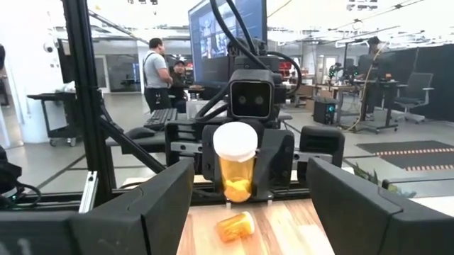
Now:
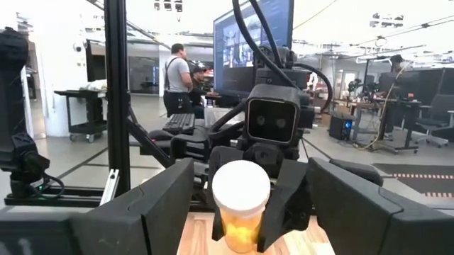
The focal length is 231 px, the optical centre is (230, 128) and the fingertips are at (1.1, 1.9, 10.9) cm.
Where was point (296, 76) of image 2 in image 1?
[270, 61]
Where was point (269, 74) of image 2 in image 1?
[246, 61]
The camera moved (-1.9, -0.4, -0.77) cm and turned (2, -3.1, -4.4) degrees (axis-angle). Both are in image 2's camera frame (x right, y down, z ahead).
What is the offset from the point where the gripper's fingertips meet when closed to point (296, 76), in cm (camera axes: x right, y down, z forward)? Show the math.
Same point in image 1: (270, 61)
Lens distortion: small
Without the rotation = (270, 61) rotated by (-2, 3.1, 4.4) degrees = (287, 73)
Disparity in x = 287 − 296 = -9 px, too small to triangulate
Estimated depth ≈ 25.6 cm
Right of the camera ≈ 7.4 cm
Down from the camera ≈ -5.9 cm
From the fingertips = (right, down, depth) − fingertips = (7.4, -5.9, 25.6) − (1.1, 1.9, 10.9) = (6.3, -7.8, 14.7) cm
Between the fingers? no
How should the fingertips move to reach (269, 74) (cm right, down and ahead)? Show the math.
Same point in image 1: (246, 61)
Lens distortion: small
Without the rotation = (246, 61) rotated by (-2, 3.1, 4.4) degrees = (263, 71)
Disparity in x = 263 − 269 = -6 px, too small to triangulate
Estimated depth ≈ 26.1 cm
Right of the camera = (x − centre x) × depth ÷ focal length = (269 − 230) × 26.1 ÷ 231 = 4.4 cm
Down from the camera = (y − centre y) × depth ÷ focal length = (74 − 128) × 26.1 ÷ 231 = -6.1 cm
From the fingertips = (right, down, depth) − fingertips = (4.4, -6.1, 26.1) − (1.1, 1.9, 10.9) = (3.3, -8.0, 15.2) cm
Between the fingers? no
